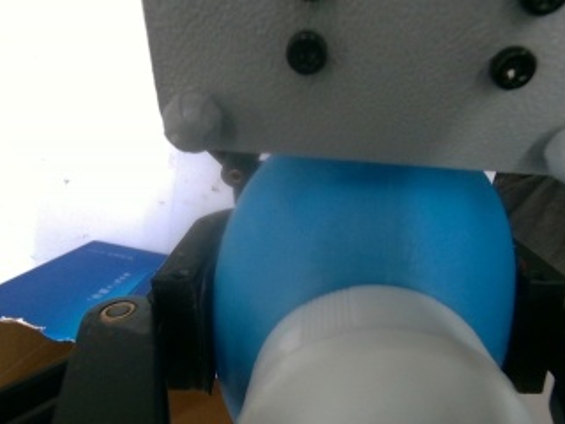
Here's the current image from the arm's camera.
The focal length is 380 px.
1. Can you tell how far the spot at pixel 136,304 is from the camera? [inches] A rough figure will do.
3
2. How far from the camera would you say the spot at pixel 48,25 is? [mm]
367
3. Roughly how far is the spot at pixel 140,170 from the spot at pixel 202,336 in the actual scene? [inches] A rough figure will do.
14
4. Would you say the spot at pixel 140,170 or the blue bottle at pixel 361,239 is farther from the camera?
spot at pixel 140,170
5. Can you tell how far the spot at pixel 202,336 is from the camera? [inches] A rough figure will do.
3
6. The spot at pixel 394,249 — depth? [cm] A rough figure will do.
6
